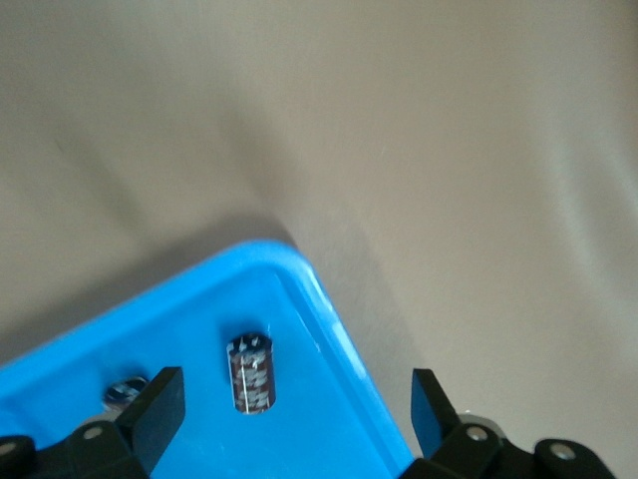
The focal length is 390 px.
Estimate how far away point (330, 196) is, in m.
0.256
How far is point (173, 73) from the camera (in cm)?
21.9
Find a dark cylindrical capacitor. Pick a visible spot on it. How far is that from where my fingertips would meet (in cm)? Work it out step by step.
Where the fingertips would meet: at (297, 389), depth ≈ 16.4 cm
Dark cylindrical capacitor: at (249, 349), depth ≈ 25.1 cm
Forward = object depth − fingertip depth = 25.1 − 16.4 = 8.7 cm
Right of the fingertips ≈ -3.7 cm
Down from the fingertips ≈ 0.7 cm
Straight-line distance = √(forward² + right² + down²) = √(8.7² + (-3.7)² + 0.7²) = 9.5 cm
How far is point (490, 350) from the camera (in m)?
0.316
